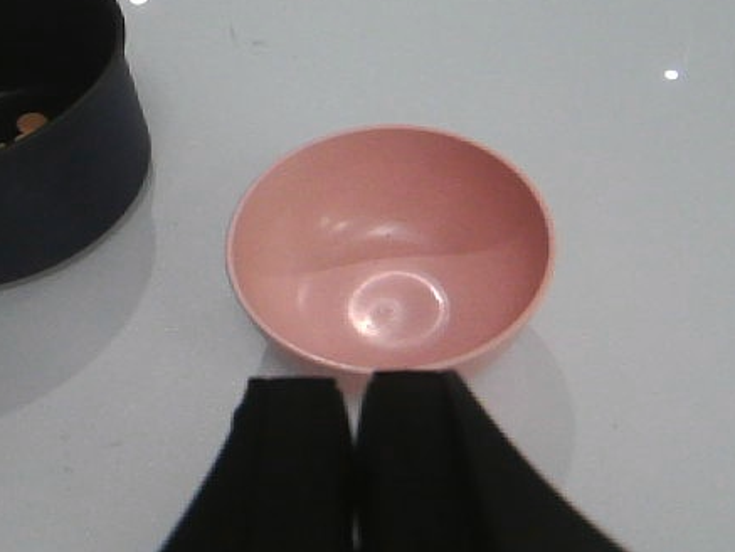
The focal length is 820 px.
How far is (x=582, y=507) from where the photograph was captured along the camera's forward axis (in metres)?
0.331

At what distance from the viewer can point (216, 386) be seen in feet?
1.230

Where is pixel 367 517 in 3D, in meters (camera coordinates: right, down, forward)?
(0.000, 0.025, 0.089)

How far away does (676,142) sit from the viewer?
1.501 feet

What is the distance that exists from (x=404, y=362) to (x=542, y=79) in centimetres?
22.2

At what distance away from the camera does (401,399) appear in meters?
0.104

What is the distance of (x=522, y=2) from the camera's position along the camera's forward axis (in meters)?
0.552

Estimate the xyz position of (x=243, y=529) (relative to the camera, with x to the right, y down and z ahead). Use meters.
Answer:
(-0.012, 0.024, 0.080)

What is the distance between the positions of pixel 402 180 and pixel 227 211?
0.103m

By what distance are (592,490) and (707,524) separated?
0.042 metres

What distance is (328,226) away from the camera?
401 mm

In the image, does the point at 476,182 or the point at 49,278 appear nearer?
the point at 476,182

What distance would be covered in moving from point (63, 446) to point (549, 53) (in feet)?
1.184

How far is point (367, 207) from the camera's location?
406 mm

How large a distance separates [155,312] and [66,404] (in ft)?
0.194

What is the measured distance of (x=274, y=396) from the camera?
0.102 m

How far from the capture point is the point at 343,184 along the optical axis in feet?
1.312

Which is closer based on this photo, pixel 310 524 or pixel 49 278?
pixel 310 524

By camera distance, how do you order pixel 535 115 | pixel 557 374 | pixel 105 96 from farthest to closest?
pixel 535 115
pixel 105 96
pixel 557 374

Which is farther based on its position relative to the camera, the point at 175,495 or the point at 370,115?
the point at 370,115

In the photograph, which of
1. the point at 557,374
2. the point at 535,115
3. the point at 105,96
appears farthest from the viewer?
the point at 535,115

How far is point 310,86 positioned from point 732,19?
0.899 ft

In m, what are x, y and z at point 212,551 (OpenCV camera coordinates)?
(-0.014, 0.025, 0.078)
